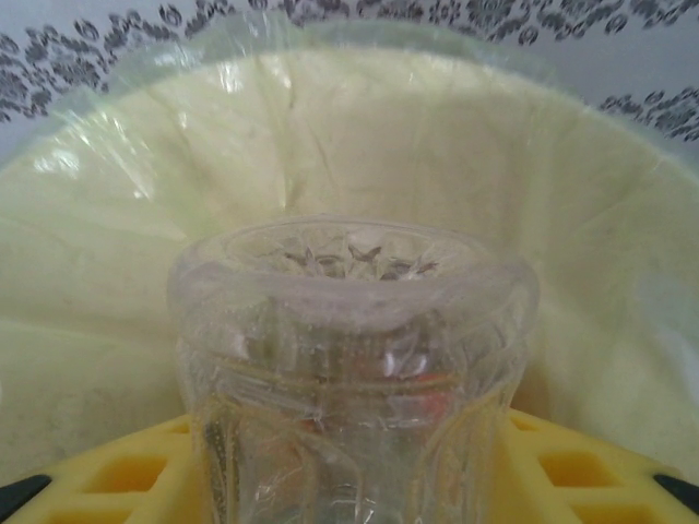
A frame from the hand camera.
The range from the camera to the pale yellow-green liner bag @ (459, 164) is 16.7 centimeters.
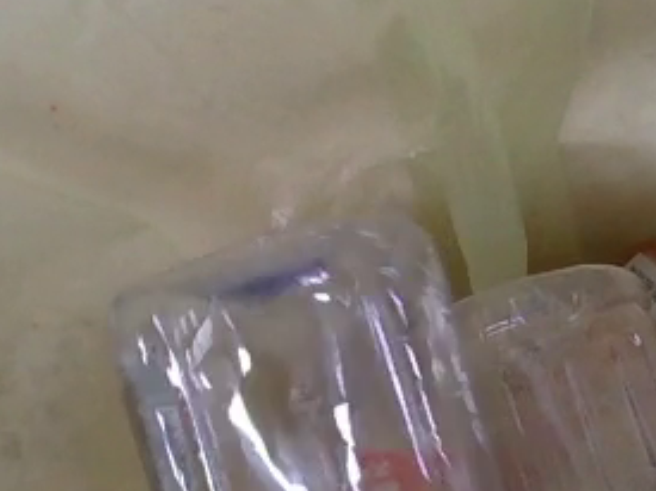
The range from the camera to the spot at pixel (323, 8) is 18.4 centimeters.
